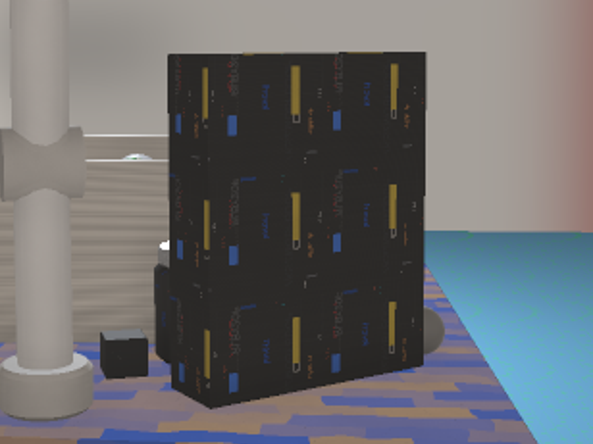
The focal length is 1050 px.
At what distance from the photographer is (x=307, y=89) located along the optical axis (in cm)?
81.2

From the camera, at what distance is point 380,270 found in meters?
0.879

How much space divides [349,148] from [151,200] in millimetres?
207

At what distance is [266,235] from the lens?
0.808 meters

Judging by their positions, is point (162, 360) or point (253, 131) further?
point (162, 360)

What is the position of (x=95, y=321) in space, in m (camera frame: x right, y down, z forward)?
(-0.185, 0.093, 0.966)

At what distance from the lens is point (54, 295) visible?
76.2 centimetres

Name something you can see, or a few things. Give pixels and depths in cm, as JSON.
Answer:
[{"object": "block", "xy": [124, 354], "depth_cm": 86.4}, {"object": "box", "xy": [295, 220], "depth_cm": 82.2}]

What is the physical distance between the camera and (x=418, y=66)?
0.876m

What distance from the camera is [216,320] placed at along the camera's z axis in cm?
79.0

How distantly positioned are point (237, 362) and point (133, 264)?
0.643 feet

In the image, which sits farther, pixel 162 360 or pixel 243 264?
pixel 162 360

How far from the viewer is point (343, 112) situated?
83.6cm

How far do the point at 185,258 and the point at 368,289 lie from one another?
0.522 ft

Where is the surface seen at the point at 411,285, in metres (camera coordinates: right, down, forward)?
(0.094, 0.052, 0.901)

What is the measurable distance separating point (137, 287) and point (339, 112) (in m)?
0.265

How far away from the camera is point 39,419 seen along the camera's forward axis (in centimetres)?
75.9
